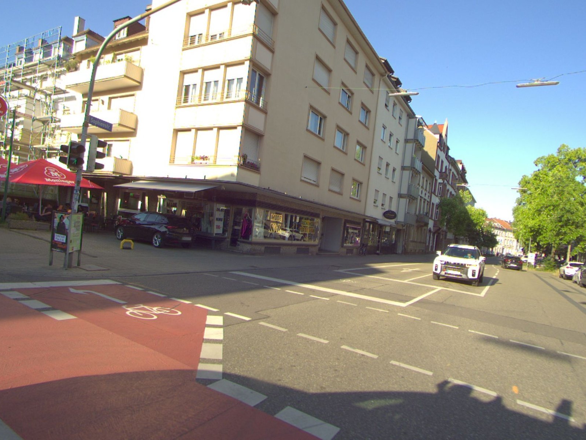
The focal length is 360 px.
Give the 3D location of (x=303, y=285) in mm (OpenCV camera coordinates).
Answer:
(298, 1818, 10323)

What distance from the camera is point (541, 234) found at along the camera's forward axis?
151 feet

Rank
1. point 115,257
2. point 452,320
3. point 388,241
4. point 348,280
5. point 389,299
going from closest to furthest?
point 452,320 → point 389,299 → point 115,257 → point 348,280 → point 388,241

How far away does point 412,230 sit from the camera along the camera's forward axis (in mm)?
43984

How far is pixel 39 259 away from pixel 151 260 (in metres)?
3.02

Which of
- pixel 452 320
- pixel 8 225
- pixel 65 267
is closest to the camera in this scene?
pixel 452 320

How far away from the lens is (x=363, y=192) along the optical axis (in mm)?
29015

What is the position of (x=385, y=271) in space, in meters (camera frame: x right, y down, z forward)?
(4.73, 2.55, 18.37)

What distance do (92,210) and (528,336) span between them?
2426 centimetres

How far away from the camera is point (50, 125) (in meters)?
28.1

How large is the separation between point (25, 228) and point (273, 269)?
35.8ft

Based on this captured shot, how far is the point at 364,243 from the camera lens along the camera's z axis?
29.0m

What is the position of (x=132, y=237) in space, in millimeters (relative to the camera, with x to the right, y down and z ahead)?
(-7139, 736, 16045)

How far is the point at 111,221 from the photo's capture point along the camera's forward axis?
2260cm

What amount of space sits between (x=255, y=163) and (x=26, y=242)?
931 cm

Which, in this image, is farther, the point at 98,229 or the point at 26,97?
the point at 26,97

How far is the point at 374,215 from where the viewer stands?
1255 inches

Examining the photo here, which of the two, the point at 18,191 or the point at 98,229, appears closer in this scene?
the point at 98,229

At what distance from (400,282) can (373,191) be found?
17.8m

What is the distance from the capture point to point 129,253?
1274 cm

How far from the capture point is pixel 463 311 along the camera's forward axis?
29.7 ft

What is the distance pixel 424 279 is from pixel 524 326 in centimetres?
836

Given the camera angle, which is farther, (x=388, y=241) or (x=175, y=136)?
(x=388, y=241)
